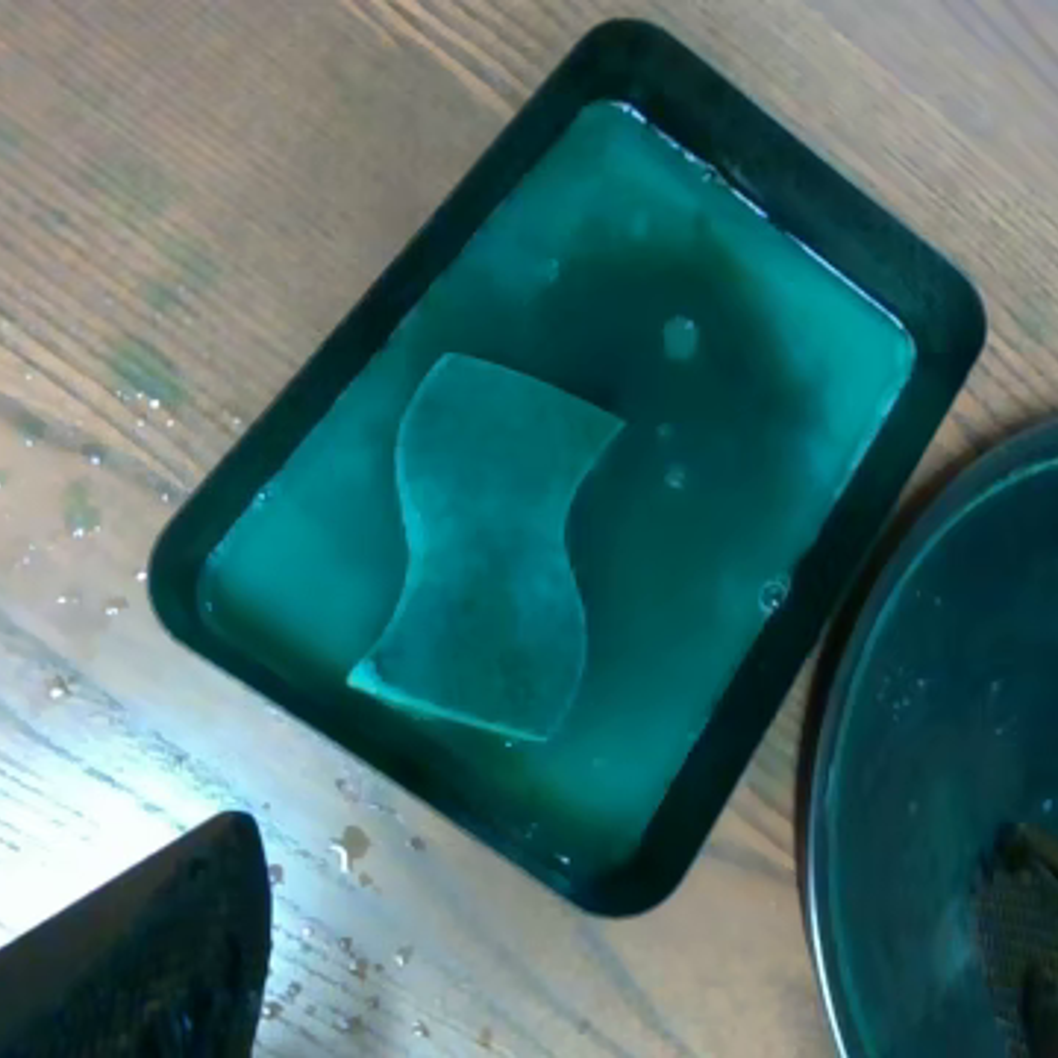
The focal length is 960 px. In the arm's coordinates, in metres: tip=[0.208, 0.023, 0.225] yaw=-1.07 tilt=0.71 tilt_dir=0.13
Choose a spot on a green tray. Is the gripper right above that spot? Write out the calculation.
Green tray: at (204, 559)
Going straight down, the gripper lands at: (408, 761)
Offset right in the picture ~ -0.068 m
Offset up in the picture ~ 0.063 m
Picture right, in the arm's axes = (cos(yaw), sin(yaw)) = (cos(-1.07), sin(-1.07)) = (0.480, -0.877)
Picture up, in the arm's axes = (-sin(yaw), cos(yaw)) = (0.877, 0.480)
Move = offset right * picture right + offset up * picture up = -0.068 * (0.480, -0.877) + 0.063 * (0.877, 0.480) = (0.023, 0.090) m
New position = tip + move = (0.208, 0.023) + (0.023, 0.090) = (0.231, 0.113) m
Length of the move = sqrt(0.023**2 + 0.090**2) = 0.093 m
Lined up (within 0.02 m)? 0.093 >= 0.02, so no
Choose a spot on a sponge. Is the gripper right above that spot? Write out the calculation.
Sponge: at (477, 553)
Going straight down, the gripper lands at: (408, 761)
Offset right in the picture ~ 0.019 m
Offset up in the picture ~ 0.070 m
Picture right, in the arm's axes = (cos(yaw), sin(yaw)) = (cos(-1.07), sin(-1.07)) = (0.480, -0.877)
Picture up, in the arm's axes = (-sin(yaw), cos(yaw)) = (0.877, 0.480)
Move = offset right * picture right + offset up * picture up = 0.019 * (0.480, -0.877) + 0.070 * (0.877, 0.480) = (0.071, 0.017) m
New position = tip + move = (0.208, 0.023) + (0.071, 0.017) = (0.279, 0.040) m
Length of the move = sqrt(0.071**2 + 0.017**2) = 0.073 m
Lined up (within 0.02 m)? 0.073 >= 0.02, so no
